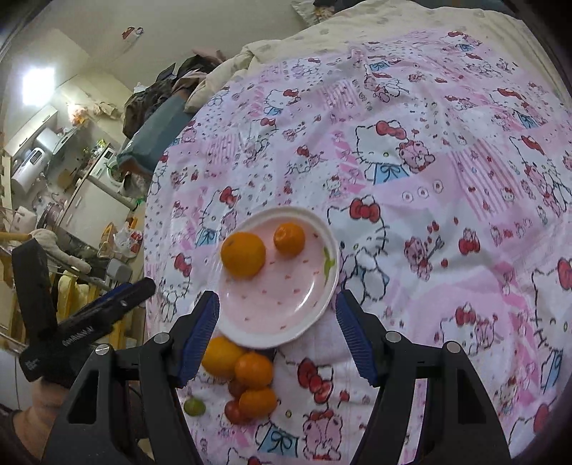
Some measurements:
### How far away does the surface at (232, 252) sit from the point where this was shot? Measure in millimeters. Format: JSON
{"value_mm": 294}

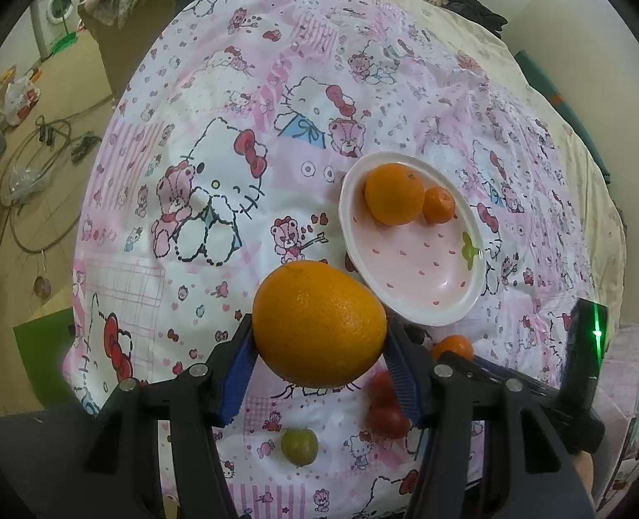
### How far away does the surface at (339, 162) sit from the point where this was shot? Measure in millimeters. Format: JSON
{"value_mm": 254}

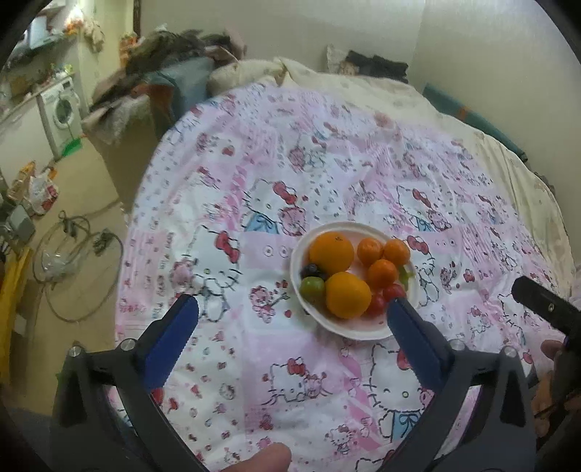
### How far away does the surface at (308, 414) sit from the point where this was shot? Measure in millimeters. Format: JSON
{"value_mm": 187}

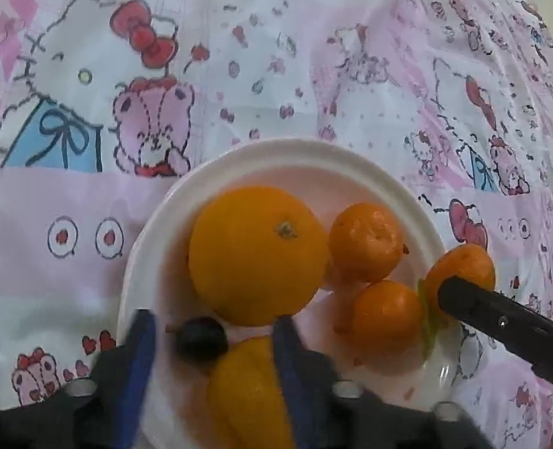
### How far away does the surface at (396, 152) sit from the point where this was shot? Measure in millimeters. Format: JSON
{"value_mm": 236}

